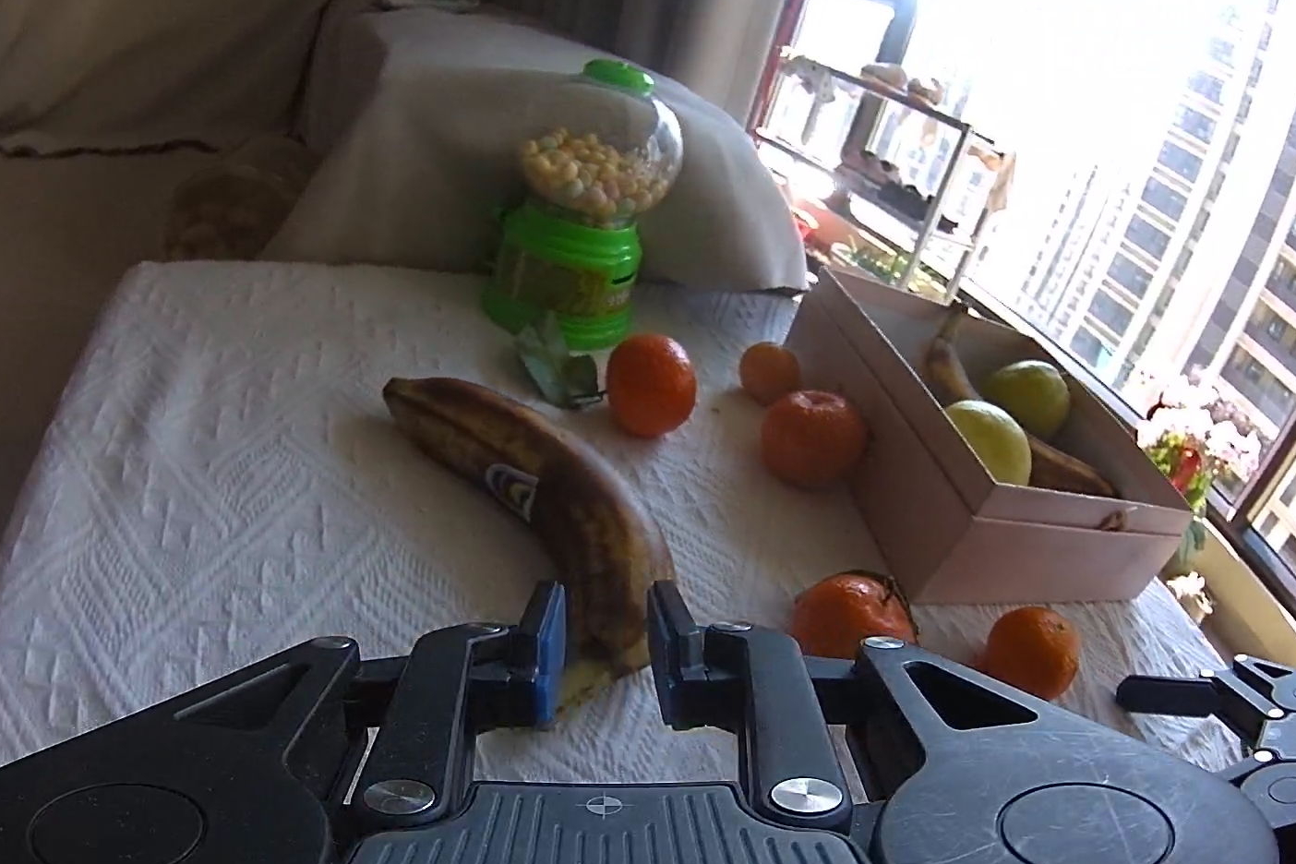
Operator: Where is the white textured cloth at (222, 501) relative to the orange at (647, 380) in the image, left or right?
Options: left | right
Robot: left
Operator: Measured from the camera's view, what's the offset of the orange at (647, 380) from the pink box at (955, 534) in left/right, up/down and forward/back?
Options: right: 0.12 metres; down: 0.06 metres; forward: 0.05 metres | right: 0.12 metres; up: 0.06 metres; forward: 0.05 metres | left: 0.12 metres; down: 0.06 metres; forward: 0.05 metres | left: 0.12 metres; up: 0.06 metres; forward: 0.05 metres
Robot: left: 0.12 metres; up: 0.06 metres; forward: 0.05 metres
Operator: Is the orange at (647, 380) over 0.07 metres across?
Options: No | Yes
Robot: No
